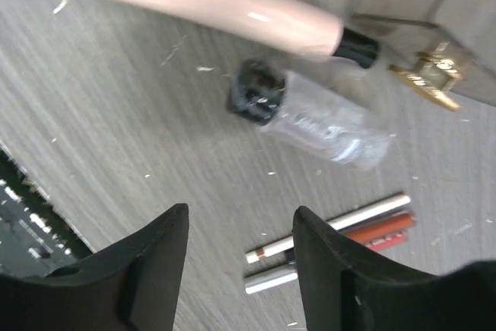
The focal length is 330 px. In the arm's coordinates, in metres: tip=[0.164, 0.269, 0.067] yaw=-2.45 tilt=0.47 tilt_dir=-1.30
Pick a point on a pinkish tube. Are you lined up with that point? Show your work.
Pinkish tube: pixel (248, 11)
Where the gripper would land: (220, 159)
Offset right in the picture ≈ 0.012 m
Offset up in the picture ≈ 0.082 m
Picture right, in the arm's axes = (cos(yaw), sin(yaw)) = (cos(-2.45), sin(-2.45)) = (-0.770, -0.638)
Picture up, in the arm's axes = (-sin(yaw), cos(yaw)) = (0.638, -0.770)
Move = offset right × picture right + offset up × picture up = 0.012 × (-0.770, -0.638) + 0.082 × (0.638, -0.770) = (0.043, -0.071) m
New position = tip + move = (0.164, 0.269) + (0.043, -0.071) = (0.207, 0.198) m
Distance to move = √(0.043² + (-0.071)²) = 0.083 m
Lined up (within 0.02 m)? 0.083 ≥ 0.02, so no
